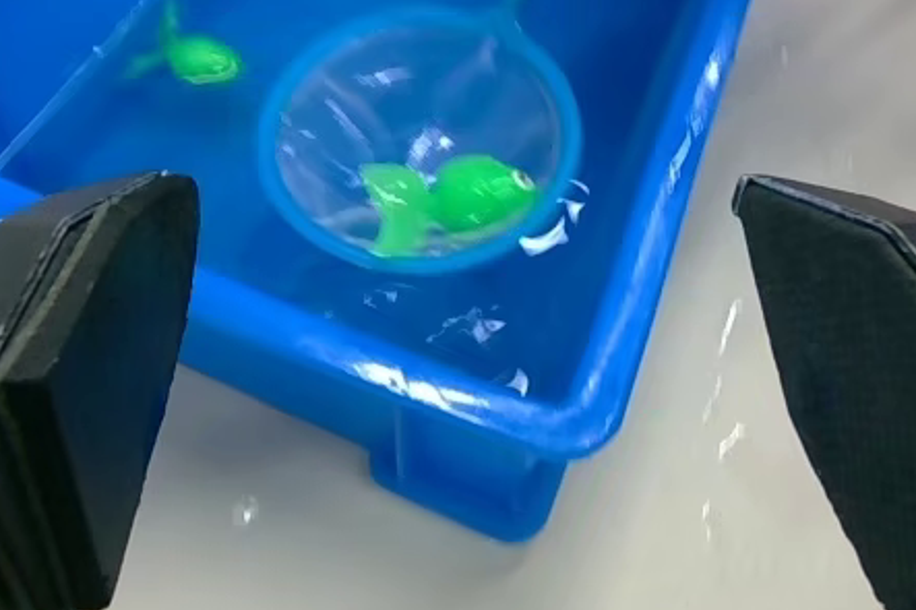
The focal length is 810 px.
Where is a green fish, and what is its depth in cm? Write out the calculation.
Pixel: (476, 193)
Edges: (378, 211), (536, 189)
Size in pixels = √((536 − 378)² + (211 − 189)²) = 160 px
Actual size ≈ 4.3 cm
Depth = focal length × actual size / size in pixels = 810 × 4.3 / 160 = 21.8 cm
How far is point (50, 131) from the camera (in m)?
0.258
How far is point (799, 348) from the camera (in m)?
0.086
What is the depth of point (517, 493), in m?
0.203
